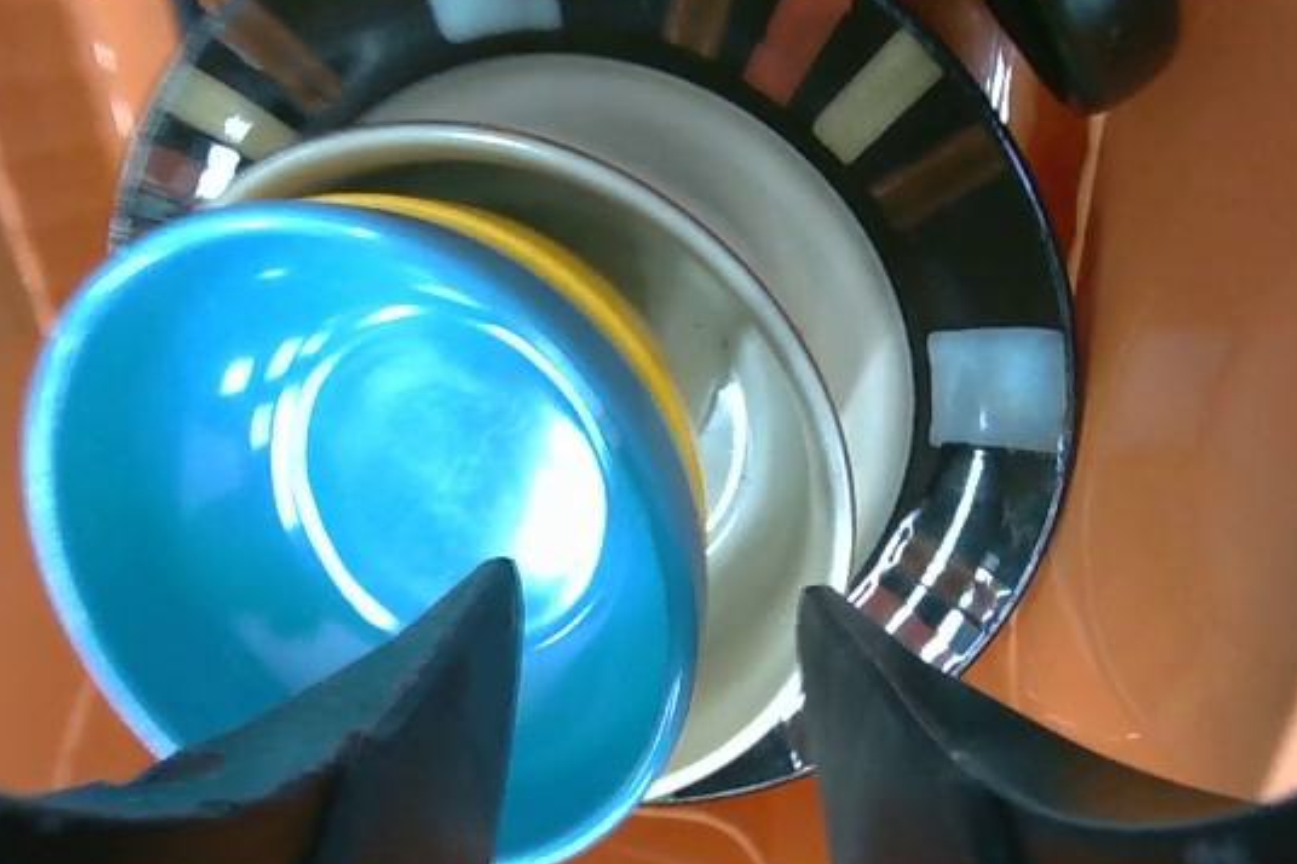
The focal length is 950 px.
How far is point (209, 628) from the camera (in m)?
0.180
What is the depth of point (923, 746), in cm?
8.3
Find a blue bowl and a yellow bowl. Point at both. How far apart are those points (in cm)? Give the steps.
Blue bowl: pixel (303, 410), depth: about 17.7 cm
Yellow bowl: pixel (557, 265), depth: about 14.3 cm
Difference across the image: about 5.5 cm
Depth difference = 17.7 - 14.3 = 3.4 cm
Distance = sqrt(difference across the image^2 + depth difference^2) = sqrt(5.5^2 + 3.4^2) = 6.5 cm
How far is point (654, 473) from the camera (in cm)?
12.6
